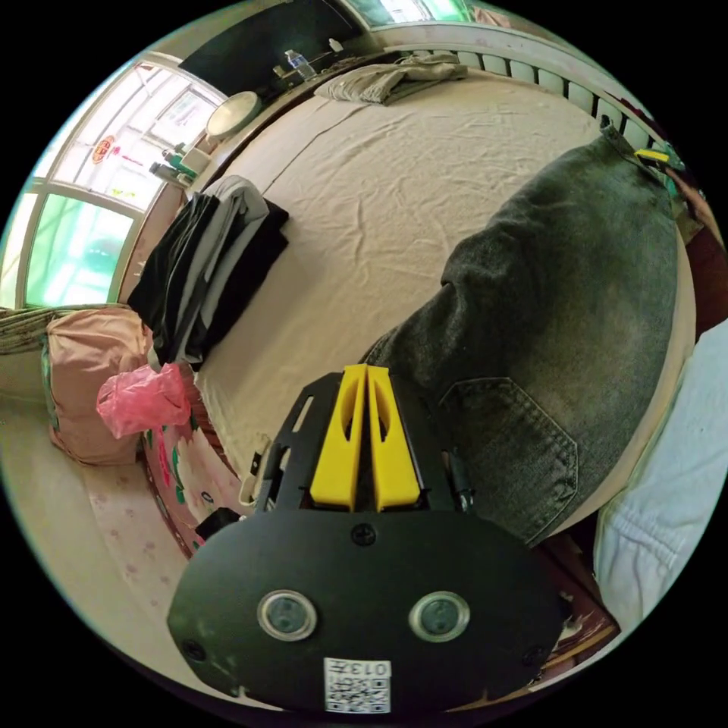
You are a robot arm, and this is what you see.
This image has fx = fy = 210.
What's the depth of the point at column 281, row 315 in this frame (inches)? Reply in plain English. The camera sees the point at column 281, row 315 at a depth of 12.9 in.
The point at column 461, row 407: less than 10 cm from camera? No.
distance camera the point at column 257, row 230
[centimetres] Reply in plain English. Looking through the camera, the point at column 257, row 230 is about 30.5 cm away.
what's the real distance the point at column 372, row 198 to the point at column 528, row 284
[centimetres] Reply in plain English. The direct distance between the point at column 372, row 198 and the point at column 528, row 284 works out to 26.9 cm.
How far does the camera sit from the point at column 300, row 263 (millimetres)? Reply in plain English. From the viewpoint of this photo, the point at column 300, row 263 is 320 mm away.
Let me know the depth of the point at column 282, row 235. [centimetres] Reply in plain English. Relative to the camera, the point at column 282, row 235 sits at a depth of 33.4 cm.
